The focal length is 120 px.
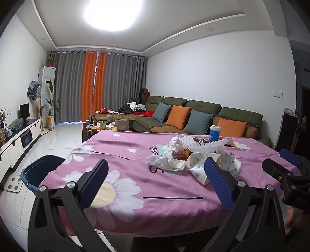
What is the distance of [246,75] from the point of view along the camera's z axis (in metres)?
1.348

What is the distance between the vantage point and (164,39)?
2.390m

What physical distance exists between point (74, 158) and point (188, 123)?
5.811ft

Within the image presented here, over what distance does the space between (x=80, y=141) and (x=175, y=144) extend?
2287mm

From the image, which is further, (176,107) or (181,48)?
(181,48)

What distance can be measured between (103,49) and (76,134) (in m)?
2.680

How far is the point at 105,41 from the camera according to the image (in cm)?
250.2

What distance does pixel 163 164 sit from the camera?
0.296 metres

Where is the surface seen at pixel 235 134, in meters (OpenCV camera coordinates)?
(0.944, 0.112, 1.194)

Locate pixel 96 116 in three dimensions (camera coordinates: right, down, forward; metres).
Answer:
(-1.321, -0.212, 2.395)

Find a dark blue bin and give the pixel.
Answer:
(39, 170)

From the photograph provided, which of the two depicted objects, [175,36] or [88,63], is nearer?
[175,36]

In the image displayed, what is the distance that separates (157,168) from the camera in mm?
296

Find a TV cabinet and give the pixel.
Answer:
[17, 139]

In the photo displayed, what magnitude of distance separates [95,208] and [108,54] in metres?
4.172

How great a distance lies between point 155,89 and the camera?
11.727 ft

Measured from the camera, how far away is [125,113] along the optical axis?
9.305ft

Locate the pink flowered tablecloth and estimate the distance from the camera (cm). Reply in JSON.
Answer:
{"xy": [135, 155], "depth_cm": 35.7}

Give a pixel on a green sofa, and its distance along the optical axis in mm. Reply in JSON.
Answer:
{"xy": [204, 106], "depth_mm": 1896}

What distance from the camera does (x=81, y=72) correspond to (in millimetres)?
2902

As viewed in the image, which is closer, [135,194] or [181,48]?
[135,194]

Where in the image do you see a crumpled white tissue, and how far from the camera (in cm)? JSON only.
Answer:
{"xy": [164, 164], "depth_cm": 29.6}
